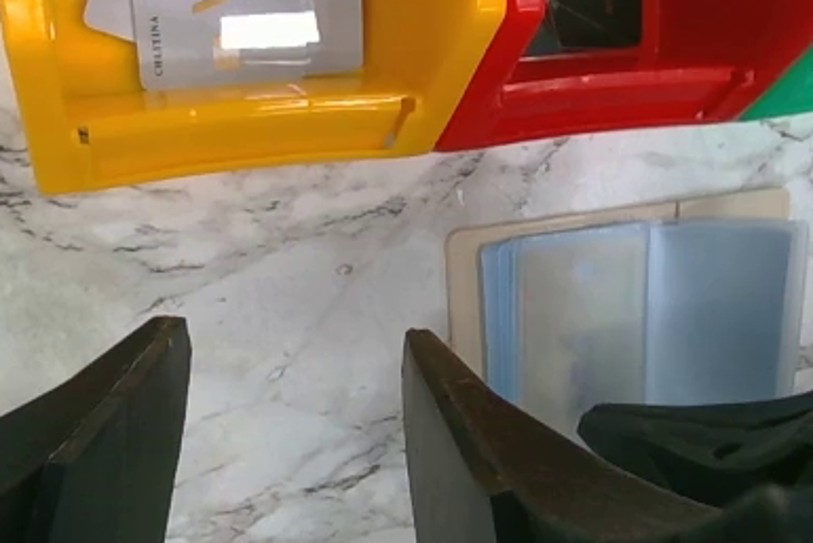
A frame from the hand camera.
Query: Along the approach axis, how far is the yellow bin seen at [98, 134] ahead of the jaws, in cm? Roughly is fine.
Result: 8
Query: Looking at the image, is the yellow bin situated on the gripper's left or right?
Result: left
